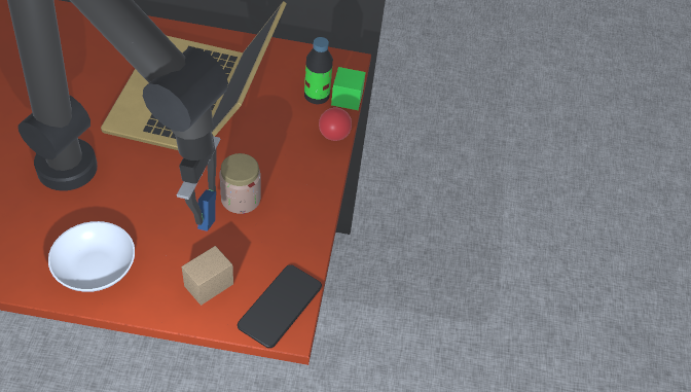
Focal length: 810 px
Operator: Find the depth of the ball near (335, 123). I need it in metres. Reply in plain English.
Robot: It's 1.61m away.
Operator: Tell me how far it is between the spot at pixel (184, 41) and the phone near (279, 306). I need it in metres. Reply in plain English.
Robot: Approximately 0.69m.
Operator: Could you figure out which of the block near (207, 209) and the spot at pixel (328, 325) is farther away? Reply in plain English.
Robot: Probably the spot at pixel (328, 325).
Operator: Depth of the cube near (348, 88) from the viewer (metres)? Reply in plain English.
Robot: Looks like 1.67m.
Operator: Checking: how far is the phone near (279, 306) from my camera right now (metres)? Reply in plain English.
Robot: Close to 1.40m.
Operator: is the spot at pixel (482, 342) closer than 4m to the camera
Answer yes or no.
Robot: Yes.
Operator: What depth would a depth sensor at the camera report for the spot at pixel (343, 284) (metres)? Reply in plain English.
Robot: Roughly 2.40m from the viewpoint.
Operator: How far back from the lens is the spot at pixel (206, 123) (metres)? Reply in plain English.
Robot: The spot at pixel (206, 123) sits about 1.20m away.
